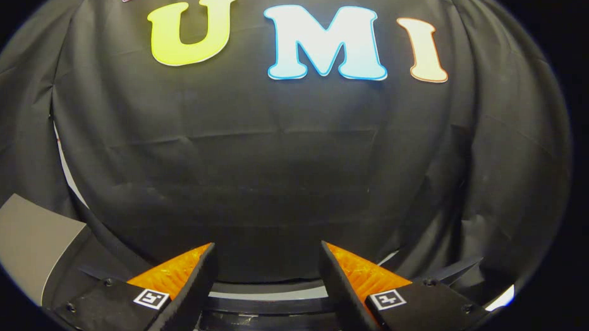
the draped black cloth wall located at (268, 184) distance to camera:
67.0 cm
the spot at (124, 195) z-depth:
59.5 cm
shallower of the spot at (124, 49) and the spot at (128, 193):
the spot at (124, 49)
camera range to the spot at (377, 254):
87.3 cm
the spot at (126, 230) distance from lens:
64.6 cm
